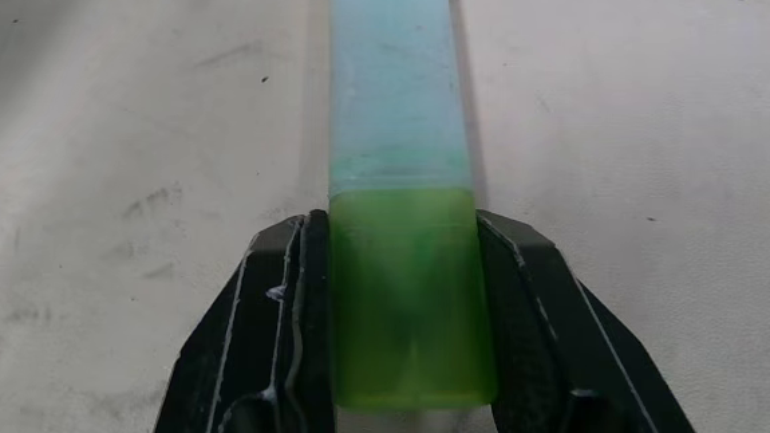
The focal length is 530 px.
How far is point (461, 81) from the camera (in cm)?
12.4
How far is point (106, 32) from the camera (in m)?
0.135
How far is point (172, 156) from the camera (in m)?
0.118
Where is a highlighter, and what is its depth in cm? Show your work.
Location: (398, 142)
Endpoints: (331, 151), (467, 148)
Size in pixels = √((467 - 331)² + (151 - 148)²) = 136 px
True size ≈ 2.5 cm
Depth = focal length × true size / size in pixels = 530 × 2.5 / 136 = 9.7 cm
